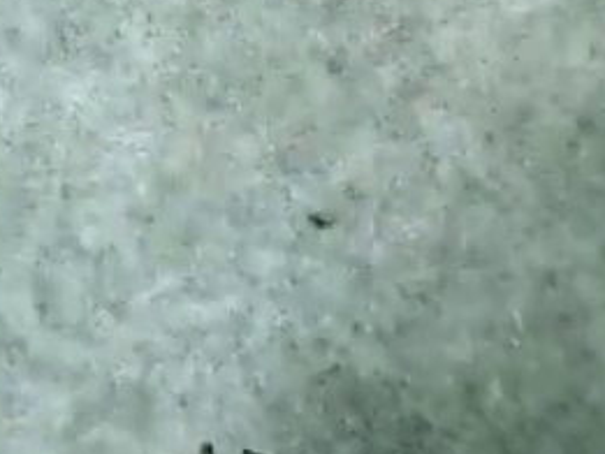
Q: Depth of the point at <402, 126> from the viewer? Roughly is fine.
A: The distance from the camera to the point at <402, 126> comes out to 6 in.
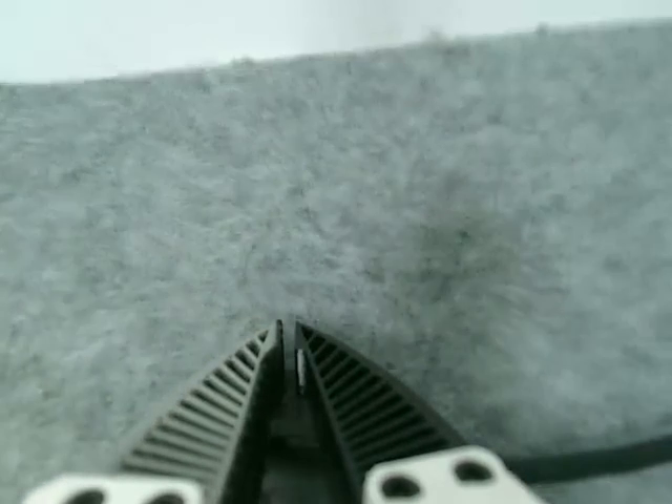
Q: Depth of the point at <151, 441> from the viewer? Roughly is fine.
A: The distance from the camera to the point at <151, 441> comes out to 3 in.
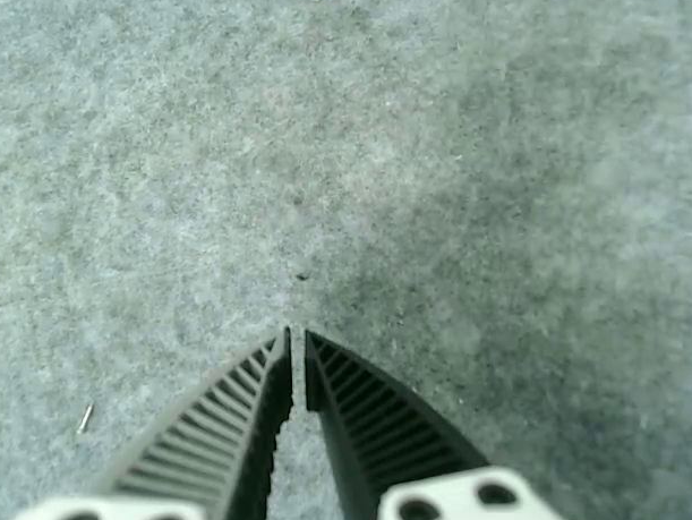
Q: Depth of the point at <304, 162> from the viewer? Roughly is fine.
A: The distance from the camera to the point at <304, 162> comes out to 6 in.
